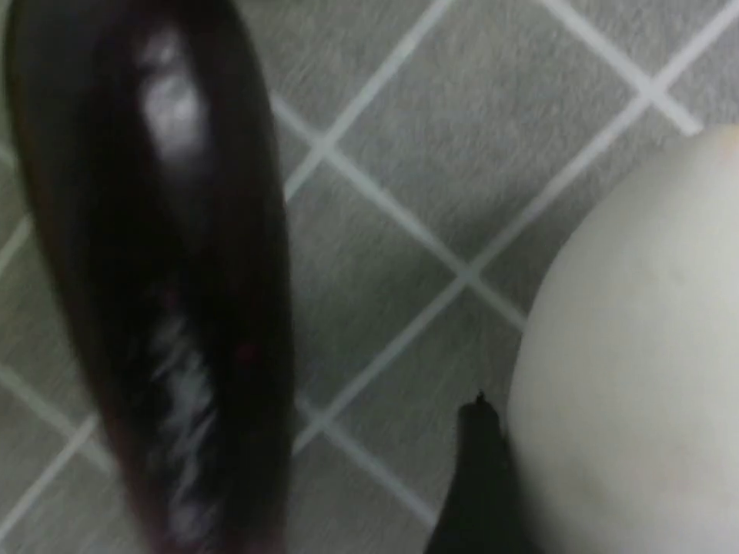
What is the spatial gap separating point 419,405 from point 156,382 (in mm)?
56

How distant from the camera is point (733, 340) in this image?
3.08 inches

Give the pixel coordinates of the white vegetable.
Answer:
(685, 345)

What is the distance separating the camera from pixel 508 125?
0.130 m

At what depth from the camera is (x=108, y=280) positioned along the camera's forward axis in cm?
11.4

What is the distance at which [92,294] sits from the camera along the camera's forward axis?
116mm

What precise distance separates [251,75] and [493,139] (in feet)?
0.150

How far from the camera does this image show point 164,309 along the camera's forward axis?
11.5 cm

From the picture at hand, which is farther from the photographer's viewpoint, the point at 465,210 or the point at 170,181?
the point at 465,210

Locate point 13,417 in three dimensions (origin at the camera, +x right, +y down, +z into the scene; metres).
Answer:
(-0.089, 0.035, 0.175)

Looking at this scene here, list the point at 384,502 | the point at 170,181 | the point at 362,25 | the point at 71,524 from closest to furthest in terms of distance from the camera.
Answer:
the point at 170,181 → the point at 362,25 → the point at 384,502 → the point at 71,524

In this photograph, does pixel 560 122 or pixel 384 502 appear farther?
pixel 384 502

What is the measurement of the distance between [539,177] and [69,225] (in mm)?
83

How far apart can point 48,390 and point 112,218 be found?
0.080 metres

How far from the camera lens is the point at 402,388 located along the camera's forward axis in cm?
14.9

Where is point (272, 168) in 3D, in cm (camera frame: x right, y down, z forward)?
(-1.7, -1.9, 12.2)

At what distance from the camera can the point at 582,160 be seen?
12.8 cm

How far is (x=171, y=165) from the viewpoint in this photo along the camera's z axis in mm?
109
